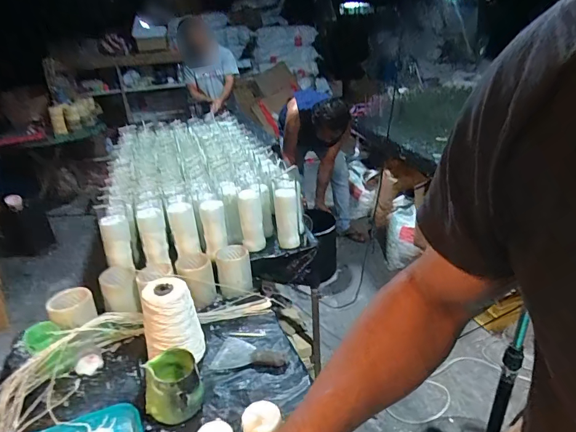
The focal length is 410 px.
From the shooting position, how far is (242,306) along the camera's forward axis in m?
1.035

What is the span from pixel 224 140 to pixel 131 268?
79.5cm

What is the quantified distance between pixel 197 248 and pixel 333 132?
1.689m

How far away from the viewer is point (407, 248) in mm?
2476

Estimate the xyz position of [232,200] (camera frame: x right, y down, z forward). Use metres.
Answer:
(-0.164, -0.045, 1.200)

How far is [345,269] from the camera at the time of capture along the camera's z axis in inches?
95.91

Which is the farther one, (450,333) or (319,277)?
(319,277)

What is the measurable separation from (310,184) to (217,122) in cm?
90.1

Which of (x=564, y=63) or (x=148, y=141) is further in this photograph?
(x=148, y=141)

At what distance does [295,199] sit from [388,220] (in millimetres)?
1581

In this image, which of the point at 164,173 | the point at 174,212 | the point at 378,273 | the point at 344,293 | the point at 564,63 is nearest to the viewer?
the point at 564,63

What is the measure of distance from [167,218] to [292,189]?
36.5 centimetres

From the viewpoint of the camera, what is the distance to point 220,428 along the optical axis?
23.76 inches

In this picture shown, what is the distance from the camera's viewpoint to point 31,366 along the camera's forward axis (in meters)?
0.803

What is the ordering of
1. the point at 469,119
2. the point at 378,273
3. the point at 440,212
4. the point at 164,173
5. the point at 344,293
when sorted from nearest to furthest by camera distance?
the point at 469,119, the point at 440,212, the point at 164,173, the point at 344,293, the point at 378,273

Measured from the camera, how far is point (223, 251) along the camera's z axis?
1032 millimetres

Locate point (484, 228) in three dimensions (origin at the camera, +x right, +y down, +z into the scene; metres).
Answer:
(0.135, 0.008, 0.280)

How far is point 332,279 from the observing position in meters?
2.353

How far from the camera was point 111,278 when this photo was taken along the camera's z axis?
3.215 ft

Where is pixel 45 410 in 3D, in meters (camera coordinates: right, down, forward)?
(-0.473, 0.380, 0.793)

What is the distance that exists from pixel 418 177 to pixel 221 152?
137.7 cm

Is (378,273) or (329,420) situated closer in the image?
(329,420)

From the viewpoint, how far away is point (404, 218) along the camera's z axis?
8.338ft
